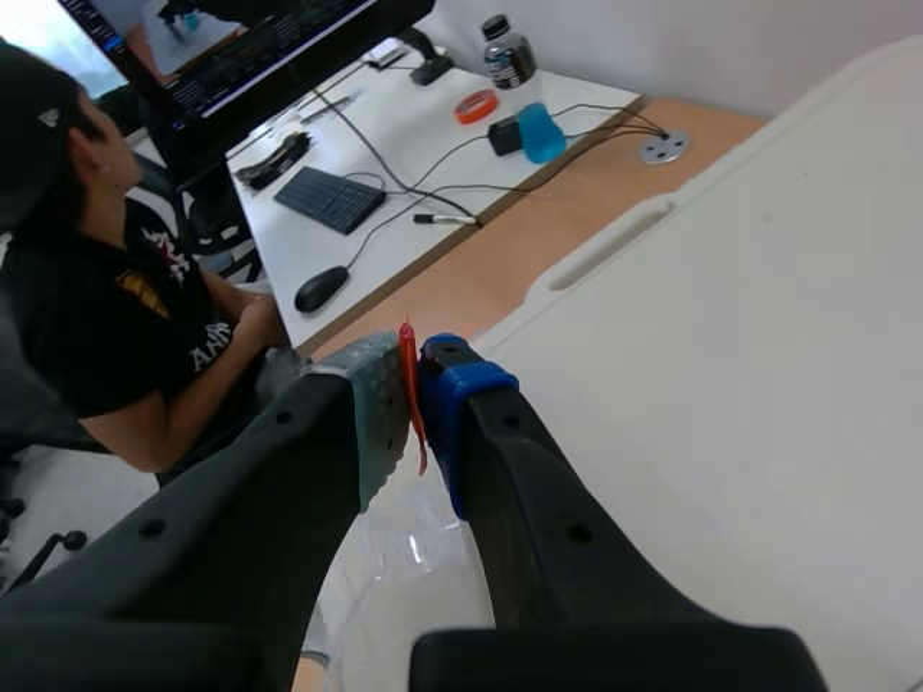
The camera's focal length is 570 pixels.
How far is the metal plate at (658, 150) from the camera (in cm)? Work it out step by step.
Real span ≈ 7.0 cm
Edges: (639, 156), (689, 139)
Apparent span = sqrt((689 - 639)^2 + (156 - 139)^2) = 53 px
Distance = focal length * real span / apparent span = 570 * 7.0 / 53 = 75.3 cm
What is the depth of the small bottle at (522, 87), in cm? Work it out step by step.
Real span ≈ 5.8 cm
Edges: (503, 96), (540, 80)
Apparent span = sqrt((540 - 503)^2 + (96 - 80)^2) = 40 px
Distance = focal length * real span / apparent span = 570 * 5.8 / 40 = 82.7 cm
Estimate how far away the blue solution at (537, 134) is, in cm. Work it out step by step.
Real span ≈ 8.5 cm
Edges: (522, 110), (553, 157)
Apparent span = sqrt((553 - 522)^2 + (157 - 110)^2) = 56 px
Distance = focal length * real span / apparent span = 570 * 8.5 / 56 = 86.5 cm
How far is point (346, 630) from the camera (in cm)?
28.4
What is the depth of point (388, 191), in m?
1.06
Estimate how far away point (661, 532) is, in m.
0.25
